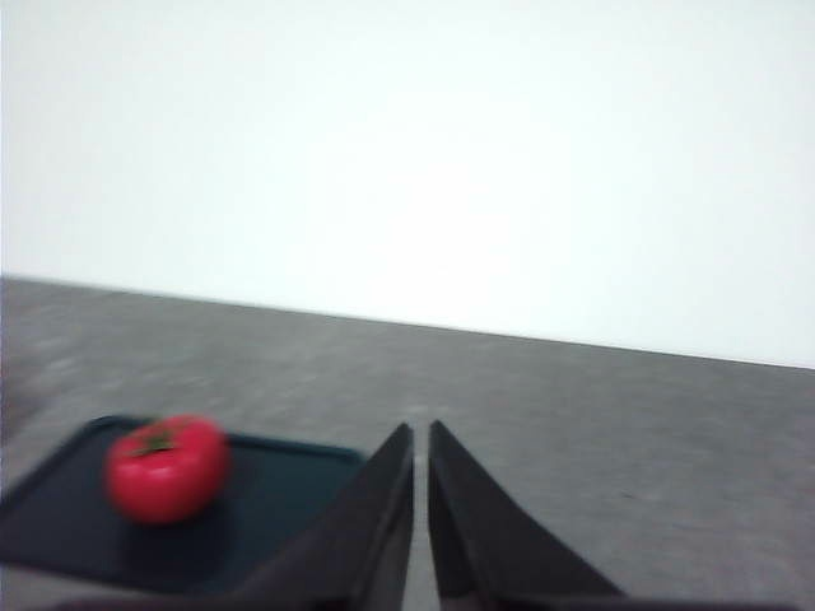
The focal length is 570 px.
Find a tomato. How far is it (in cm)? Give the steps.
Position in the image: (166, 470)
Edges: (155, 422), (180, 519)
Size in the image = sqrt((180 - 155)^2 + (519 - 422)^2) = 100 px
Physical size ≈ 7.5 cm
Distance = focal length * physical size / size in the image = 570 * 7.5 / 100 = 42.8 cm
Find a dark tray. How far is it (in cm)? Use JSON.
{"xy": [60, 527], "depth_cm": 42.1}
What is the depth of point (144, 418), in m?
0.55
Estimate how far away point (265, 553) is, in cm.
41.1
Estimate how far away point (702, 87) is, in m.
0.61
